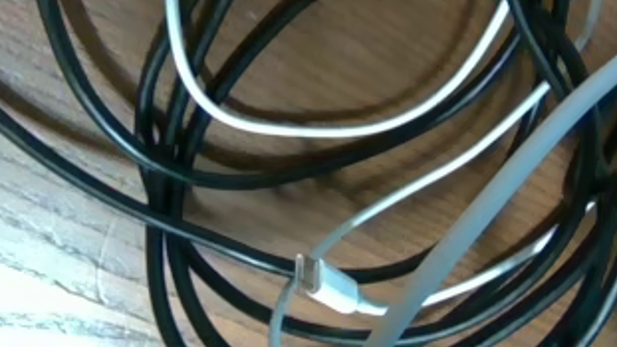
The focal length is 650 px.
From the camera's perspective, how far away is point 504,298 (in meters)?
0.207

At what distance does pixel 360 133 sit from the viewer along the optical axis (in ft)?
0.636

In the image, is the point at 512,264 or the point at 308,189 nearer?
the point at 308,189

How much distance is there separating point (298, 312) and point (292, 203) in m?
0.037

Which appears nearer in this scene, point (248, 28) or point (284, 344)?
point (248, 28)

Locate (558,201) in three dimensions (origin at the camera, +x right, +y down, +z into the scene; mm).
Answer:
(89, 10, 225)

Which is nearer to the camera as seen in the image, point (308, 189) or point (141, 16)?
point (141, 16)

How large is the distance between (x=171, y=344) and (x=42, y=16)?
9.7 cm

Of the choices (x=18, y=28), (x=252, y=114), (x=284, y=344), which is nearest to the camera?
(x=18, y=28)

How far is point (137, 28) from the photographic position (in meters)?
0.171

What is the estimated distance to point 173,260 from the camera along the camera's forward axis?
0.188m

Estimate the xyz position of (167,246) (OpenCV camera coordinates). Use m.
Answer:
(-0.040, 0.021, 0.186)

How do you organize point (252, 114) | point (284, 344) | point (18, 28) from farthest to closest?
point (284, 344) > point (252, 114) > point (18, 28)

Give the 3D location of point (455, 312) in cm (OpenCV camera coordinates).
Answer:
(4.8, 4.5, 20.9)

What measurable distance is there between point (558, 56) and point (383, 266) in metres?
0.083

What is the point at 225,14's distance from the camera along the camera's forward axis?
17.6 centimetres

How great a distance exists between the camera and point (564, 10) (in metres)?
0.186

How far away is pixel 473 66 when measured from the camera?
0.655 feet

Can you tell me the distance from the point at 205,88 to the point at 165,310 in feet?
0.213

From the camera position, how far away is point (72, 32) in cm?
16.7

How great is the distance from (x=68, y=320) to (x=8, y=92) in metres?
0.066

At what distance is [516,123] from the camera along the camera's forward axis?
21.1 centimetres
